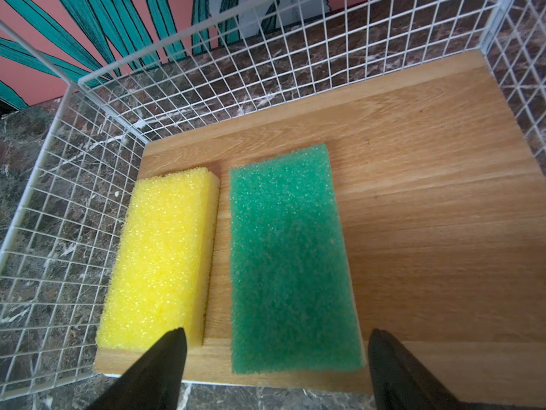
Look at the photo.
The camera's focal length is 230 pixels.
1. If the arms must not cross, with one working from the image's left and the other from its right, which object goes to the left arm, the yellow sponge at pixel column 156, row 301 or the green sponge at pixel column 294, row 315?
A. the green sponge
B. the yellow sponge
B
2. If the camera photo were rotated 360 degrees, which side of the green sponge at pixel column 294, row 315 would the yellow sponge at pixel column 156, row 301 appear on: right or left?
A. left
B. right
A
